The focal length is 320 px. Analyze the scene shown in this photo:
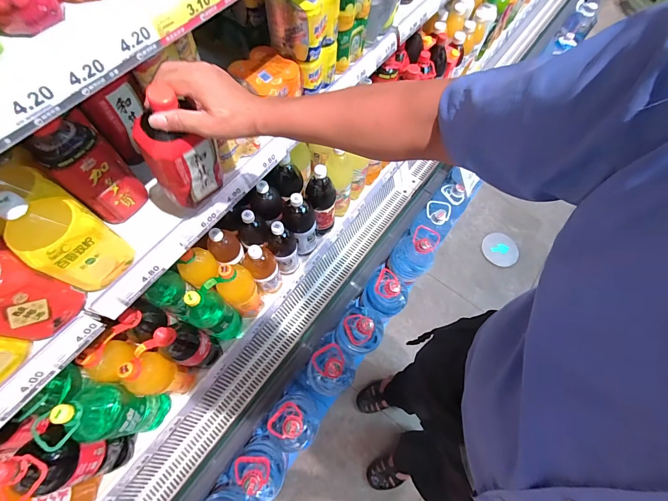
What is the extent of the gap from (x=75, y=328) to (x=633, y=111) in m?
0.704

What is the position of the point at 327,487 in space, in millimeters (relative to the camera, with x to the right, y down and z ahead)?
(-24, 820, 1074)

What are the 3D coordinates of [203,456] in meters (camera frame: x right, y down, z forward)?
(-0.360, 0.567, 0.853)

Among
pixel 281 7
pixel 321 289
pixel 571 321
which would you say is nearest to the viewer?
pixel 571 321

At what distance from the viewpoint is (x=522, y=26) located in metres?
1.495

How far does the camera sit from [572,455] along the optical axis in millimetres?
242

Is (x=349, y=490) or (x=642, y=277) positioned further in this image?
(x=349, y=490)

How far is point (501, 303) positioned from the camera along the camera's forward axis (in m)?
1.435

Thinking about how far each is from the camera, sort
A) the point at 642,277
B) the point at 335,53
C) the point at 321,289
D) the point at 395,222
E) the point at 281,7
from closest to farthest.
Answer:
the point at 642,277, the point at 281,7, the point at 335,53, the point at 321,289, the point at 395,222

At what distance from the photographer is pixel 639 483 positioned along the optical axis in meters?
0.198

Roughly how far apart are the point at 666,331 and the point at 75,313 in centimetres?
68.1

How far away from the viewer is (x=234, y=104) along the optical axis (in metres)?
0.377

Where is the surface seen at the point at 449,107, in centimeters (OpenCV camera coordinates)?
(12.2, -15.0, 33.7)

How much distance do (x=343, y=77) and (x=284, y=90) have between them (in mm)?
211

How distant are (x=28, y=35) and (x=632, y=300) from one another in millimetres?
530

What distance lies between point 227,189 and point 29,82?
1.144 feet

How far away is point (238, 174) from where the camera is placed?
0.633 meters

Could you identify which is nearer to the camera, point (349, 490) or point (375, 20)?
point (375, 20)

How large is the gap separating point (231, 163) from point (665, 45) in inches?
22.61

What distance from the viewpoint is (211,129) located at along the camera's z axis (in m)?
0.381

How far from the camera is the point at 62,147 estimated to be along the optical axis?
42.6cm

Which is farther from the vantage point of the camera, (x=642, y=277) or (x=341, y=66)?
(x=341, y=66)

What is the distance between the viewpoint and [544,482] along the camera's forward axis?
0.857 ft
